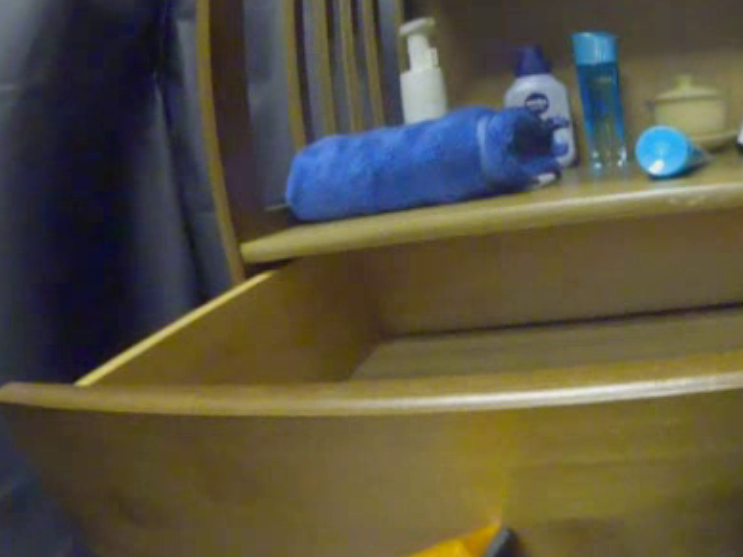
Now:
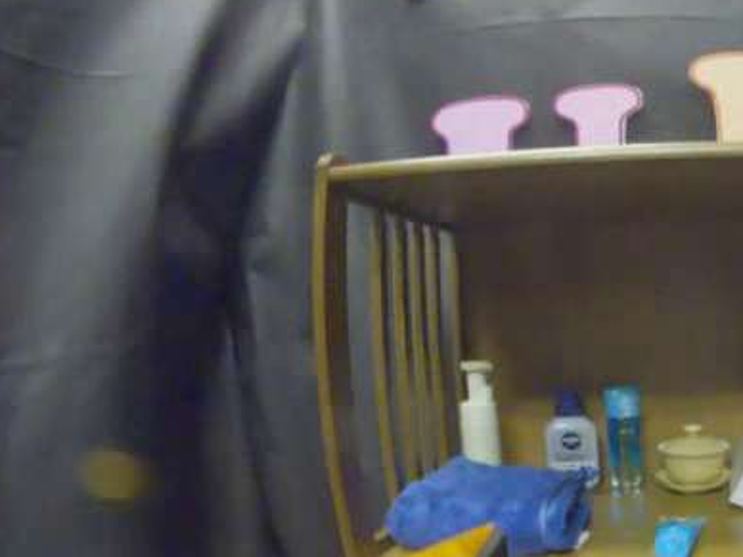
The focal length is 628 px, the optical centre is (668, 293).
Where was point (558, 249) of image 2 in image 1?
out of view
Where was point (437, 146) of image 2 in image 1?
out of view
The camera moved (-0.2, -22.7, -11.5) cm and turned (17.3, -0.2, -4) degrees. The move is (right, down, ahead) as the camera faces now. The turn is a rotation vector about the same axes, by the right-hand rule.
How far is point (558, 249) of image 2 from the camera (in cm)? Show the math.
Same point in image 1: out of view, so can't triangulate
Depth by eye: about 79.7 cm
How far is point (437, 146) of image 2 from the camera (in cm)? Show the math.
Same point in image 1: out of view, so can't triangulate
Depth by eye: about 88.6 cm
